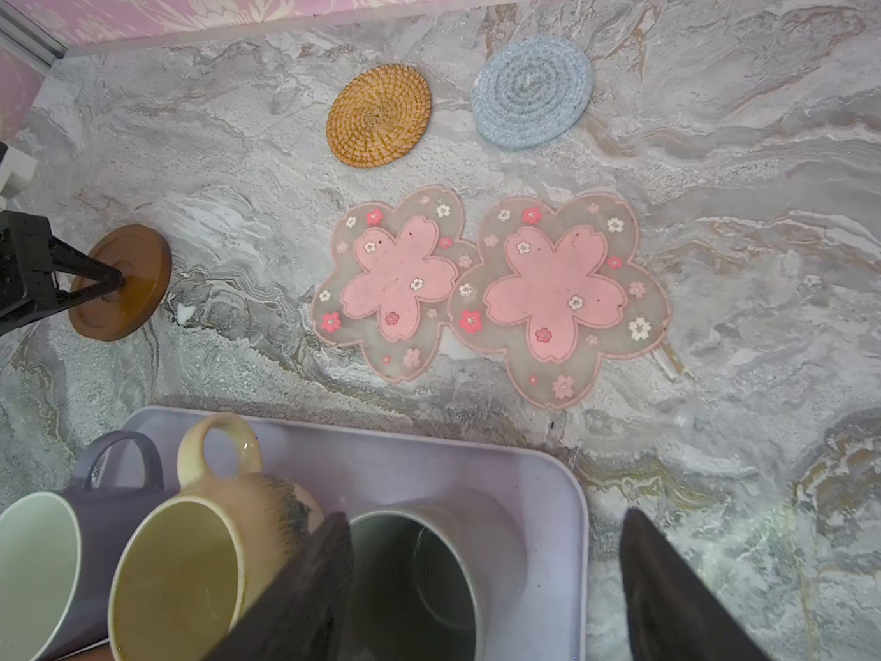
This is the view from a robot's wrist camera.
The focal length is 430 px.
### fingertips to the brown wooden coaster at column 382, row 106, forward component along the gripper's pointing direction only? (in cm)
Roughly 37.7 centimeters.

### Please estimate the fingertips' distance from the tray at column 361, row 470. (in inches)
Roughly 9.4 inches.

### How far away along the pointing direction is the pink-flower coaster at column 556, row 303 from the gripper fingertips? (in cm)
Roughly 21.1 centimeters.

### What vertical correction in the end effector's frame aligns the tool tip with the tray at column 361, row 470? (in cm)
15.8 centimeters down.

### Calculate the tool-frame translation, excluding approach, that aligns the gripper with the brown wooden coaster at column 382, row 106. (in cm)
8.8 centimeters to the left, then 4.8 centimeters up.

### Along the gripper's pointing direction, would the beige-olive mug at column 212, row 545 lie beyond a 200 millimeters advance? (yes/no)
No.

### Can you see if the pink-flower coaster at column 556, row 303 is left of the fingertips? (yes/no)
No.

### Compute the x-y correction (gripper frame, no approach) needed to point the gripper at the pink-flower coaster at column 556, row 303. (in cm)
5.8 centimeters to the right, then 6.1 centimeters down.

